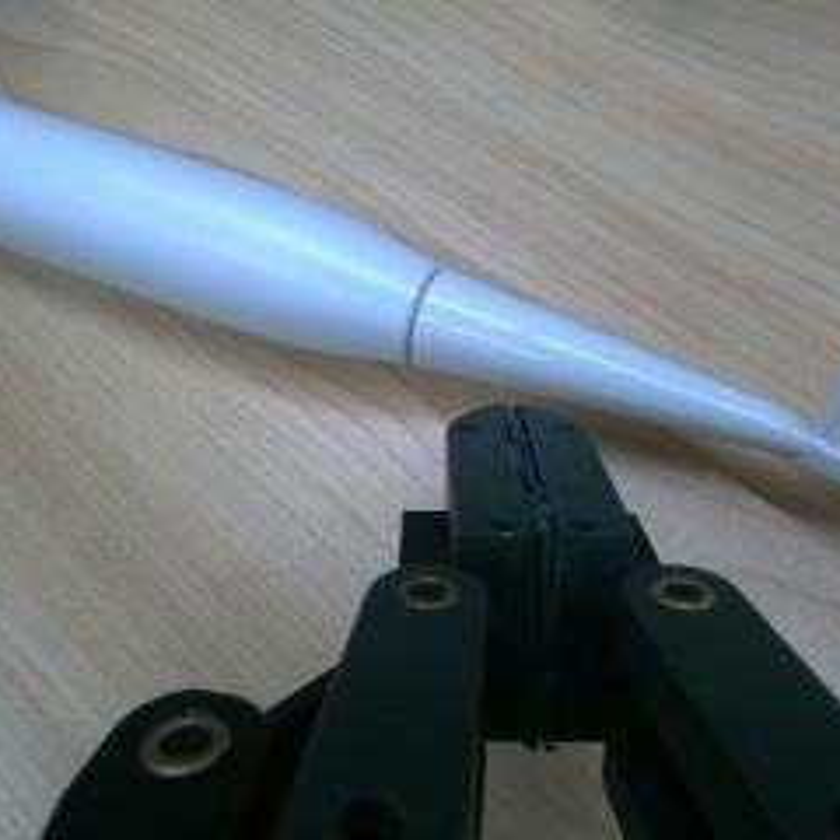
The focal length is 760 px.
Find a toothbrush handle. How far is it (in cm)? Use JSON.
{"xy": [120, 211], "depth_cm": 11.9}
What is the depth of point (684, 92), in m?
0.142
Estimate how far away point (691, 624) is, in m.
0.067
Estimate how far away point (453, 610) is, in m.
0.068
